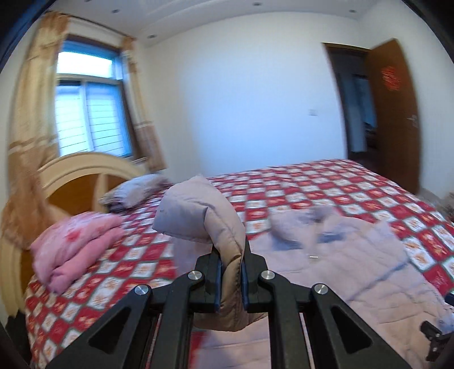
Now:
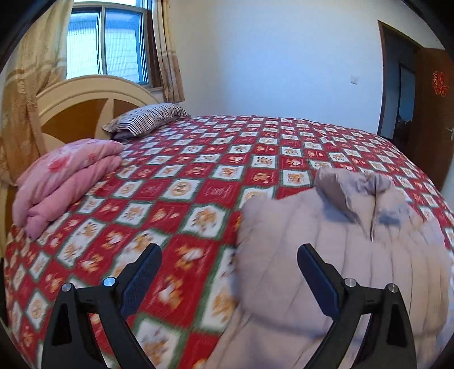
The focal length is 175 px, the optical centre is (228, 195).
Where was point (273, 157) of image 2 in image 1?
[241, 213]
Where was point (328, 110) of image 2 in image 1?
[295, 148]
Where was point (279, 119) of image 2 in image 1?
[248, 174]
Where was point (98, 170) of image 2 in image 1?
[106, 240]
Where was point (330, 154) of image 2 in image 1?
[289, 196]
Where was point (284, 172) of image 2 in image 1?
[249, 223]
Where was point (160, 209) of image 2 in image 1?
[162, 264]
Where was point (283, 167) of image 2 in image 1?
[248, 219]
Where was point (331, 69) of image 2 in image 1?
[289, 109]
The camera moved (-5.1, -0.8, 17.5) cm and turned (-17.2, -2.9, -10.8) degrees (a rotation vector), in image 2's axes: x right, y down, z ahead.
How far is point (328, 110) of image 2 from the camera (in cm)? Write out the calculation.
Match in image 1: (295, 148)
Lens distortion: too large to triangulate
Depth ≈ 160.1 cm
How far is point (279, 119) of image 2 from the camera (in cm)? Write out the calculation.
Match in image 1: (248, 174)
Lens distortion: too large to triangulate
Depth ≈ 106.3 cm
